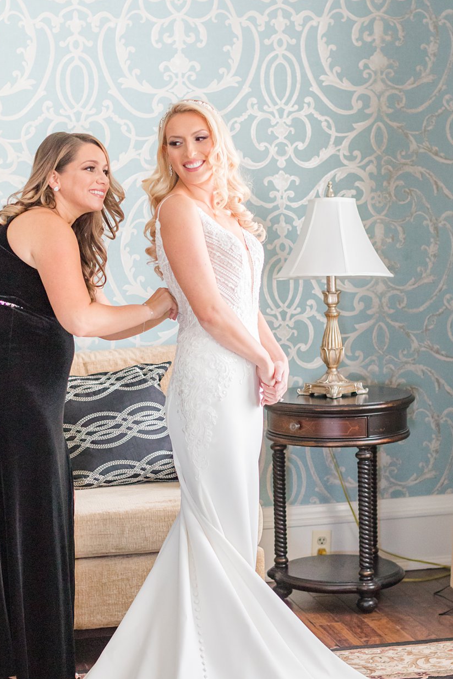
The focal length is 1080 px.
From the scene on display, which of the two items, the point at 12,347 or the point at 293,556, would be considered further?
the point at 293,556

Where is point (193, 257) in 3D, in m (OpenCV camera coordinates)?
(-0.08, -0.21, 2.74)

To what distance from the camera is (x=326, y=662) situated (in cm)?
281

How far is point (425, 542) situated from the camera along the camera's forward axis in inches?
182

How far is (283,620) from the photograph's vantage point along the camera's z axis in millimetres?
2728

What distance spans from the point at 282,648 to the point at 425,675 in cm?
86

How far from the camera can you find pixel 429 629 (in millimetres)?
3803

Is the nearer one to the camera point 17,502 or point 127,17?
point 17,502

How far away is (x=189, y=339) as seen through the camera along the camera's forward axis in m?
2.81

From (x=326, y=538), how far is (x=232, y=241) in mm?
2089

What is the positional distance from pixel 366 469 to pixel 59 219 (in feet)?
5.35

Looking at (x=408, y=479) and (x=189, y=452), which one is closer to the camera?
(x=189, y=452)

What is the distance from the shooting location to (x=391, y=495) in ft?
15.1

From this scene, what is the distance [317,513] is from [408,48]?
1952mm

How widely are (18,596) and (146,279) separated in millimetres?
1656

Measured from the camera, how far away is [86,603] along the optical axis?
3.47m

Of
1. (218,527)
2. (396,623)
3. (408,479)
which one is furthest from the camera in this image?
(408,479)

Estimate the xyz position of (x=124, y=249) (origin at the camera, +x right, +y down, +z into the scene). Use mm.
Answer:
(-412, -359, 4359)

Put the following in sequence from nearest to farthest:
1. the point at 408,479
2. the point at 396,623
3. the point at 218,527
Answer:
the point at 218,527, the point at 396,623, the point at 408,479

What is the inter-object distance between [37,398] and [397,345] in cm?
199

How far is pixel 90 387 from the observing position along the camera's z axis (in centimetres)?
393

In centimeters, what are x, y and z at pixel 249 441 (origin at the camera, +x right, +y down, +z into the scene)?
(6, 27, 284)

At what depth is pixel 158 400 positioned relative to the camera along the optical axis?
395 cm
